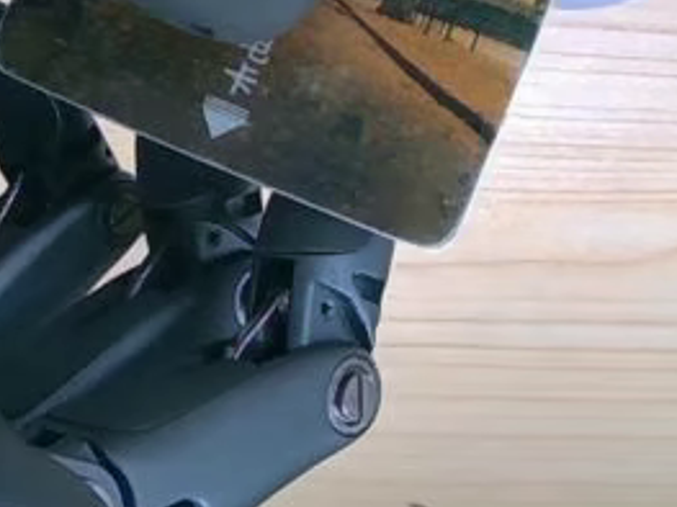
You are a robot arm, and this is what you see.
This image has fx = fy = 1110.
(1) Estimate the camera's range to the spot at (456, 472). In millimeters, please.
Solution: About 318 mm.
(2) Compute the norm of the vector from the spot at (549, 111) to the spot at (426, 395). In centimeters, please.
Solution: About 9 cm.
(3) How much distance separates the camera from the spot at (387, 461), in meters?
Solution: About 0.31 m.
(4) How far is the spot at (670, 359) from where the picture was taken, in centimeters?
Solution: About 29 cm.
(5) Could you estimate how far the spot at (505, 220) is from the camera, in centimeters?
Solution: About 26 cm.
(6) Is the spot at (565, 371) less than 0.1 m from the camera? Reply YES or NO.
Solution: NO.
